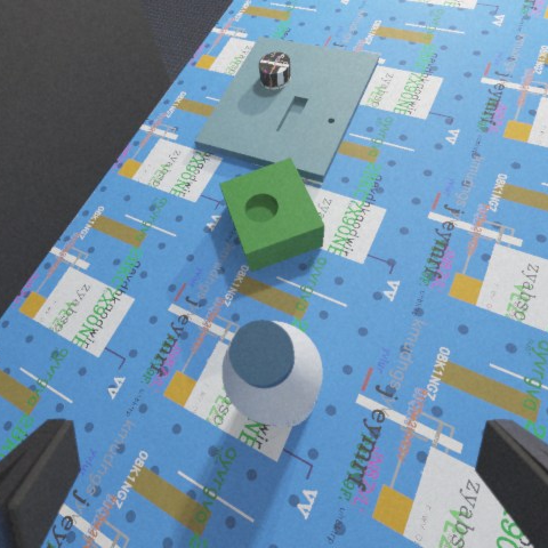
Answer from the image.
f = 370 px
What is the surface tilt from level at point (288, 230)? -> 0 degrees
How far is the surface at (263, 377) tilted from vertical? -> 90 degrees
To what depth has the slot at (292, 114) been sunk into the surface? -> 0.8 centimetres
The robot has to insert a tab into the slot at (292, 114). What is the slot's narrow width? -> 1.9 centimetres
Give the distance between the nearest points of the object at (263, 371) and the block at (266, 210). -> 9.3 centimetres
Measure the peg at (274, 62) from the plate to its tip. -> 2.2 centimetres
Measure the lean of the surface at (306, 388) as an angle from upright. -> 25 degrees
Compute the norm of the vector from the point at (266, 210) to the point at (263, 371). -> 23.6 centimetres
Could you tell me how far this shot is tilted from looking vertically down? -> 24 degrees
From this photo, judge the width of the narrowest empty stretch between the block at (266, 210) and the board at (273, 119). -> 1.0 centimetres
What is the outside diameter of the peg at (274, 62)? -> 3.9 centimetres
